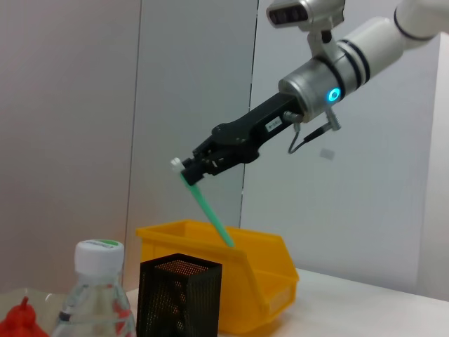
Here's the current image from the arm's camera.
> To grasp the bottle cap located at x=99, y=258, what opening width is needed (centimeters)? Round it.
3cm
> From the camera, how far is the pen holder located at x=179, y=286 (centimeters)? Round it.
47cm
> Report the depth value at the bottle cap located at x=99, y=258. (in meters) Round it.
0.28m
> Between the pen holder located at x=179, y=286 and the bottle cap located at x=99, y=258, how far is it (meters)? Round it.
0.21m
